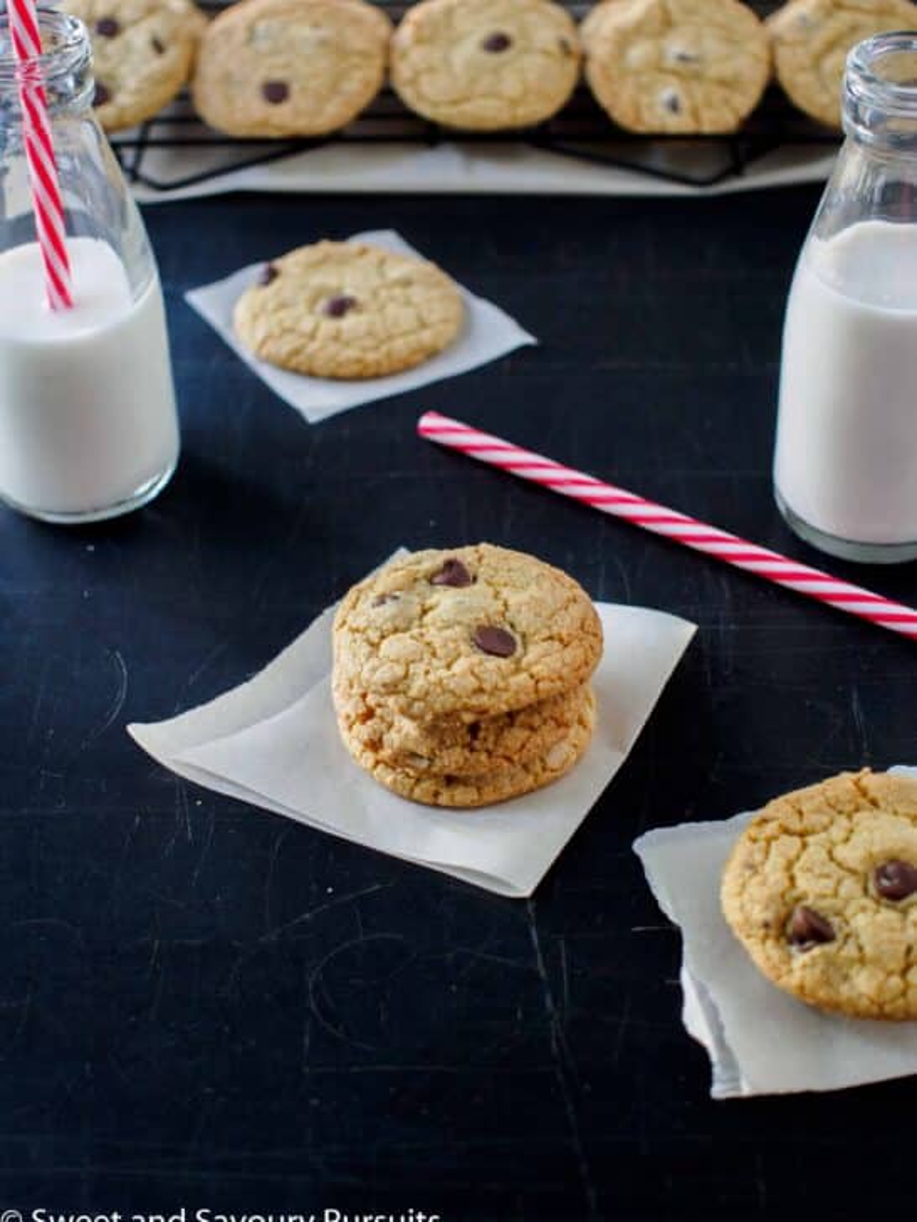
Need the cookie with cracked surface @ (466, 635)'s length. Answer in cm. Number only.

6.8

